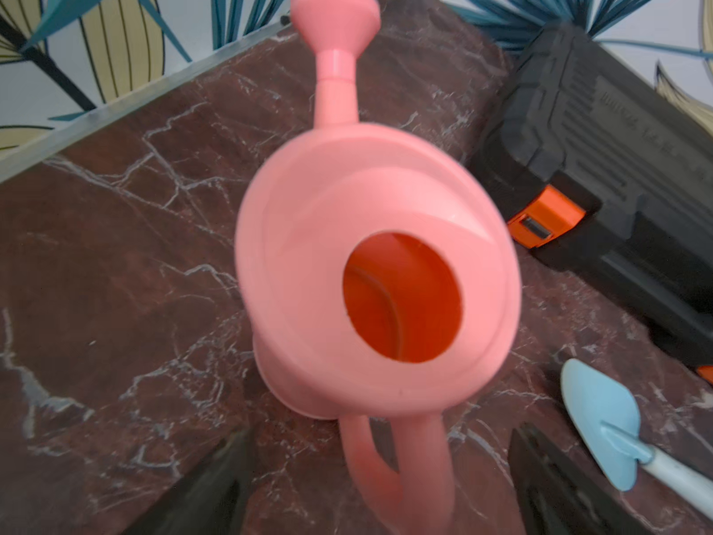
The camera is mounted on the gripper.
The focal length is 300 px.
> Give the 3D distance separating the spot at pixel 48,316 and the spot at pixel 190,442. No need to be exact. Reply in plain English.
The actual distance between the spot at pixel 48,316 and the spot at pixel 190,442 is close to 10cm.
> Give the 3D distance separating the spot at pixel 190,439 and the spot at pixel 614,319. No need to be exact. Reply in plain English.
The actual distance between the spot at pixel 190,439 and the spot at pixel 614,319 is close to 36cm.
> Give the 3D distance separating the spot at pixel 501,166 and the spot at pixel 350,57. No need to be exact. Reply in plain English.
The actual distance between the spot at pixel 501,166 and the spot at pixel 350,57 is close to 15cm.
